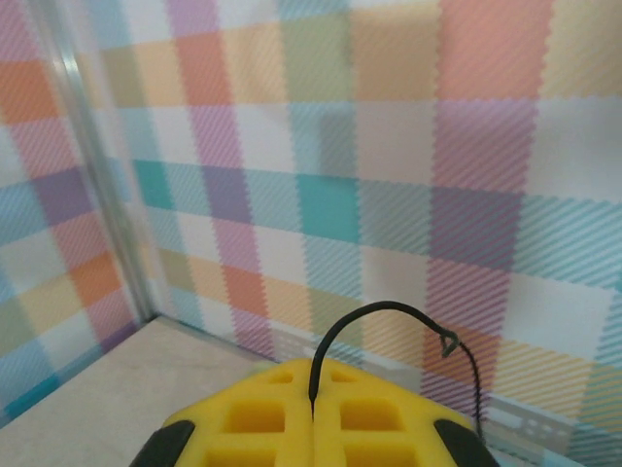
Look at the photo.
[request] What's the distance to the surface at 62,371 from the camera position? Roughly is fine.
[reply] Approximately 72 centimeters
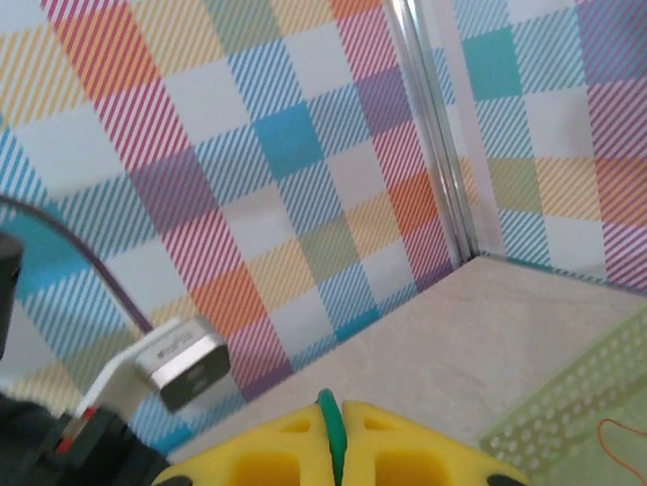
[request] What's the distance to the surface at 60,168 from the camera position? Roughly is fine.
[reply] Approximately 53 centimeters
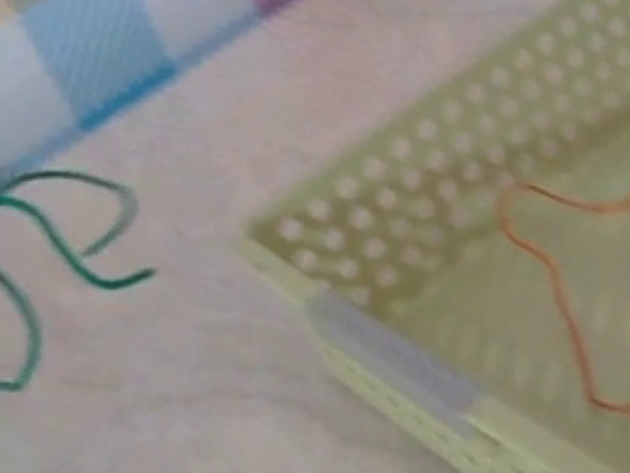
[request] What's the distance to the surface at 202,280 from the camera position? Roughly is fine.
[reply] Approximately 50 centimeters
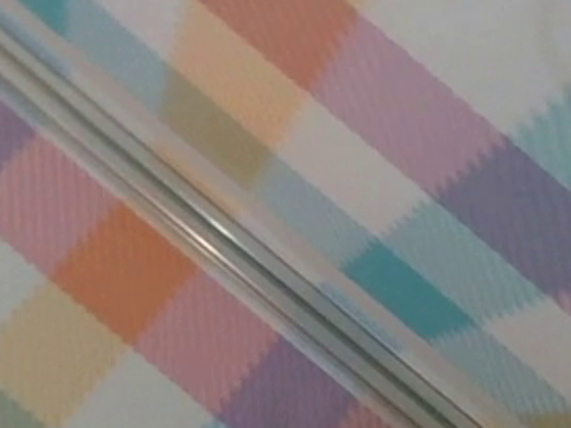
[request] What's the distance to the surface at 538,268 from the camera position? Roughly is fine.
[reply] Approximately 44 centimeters
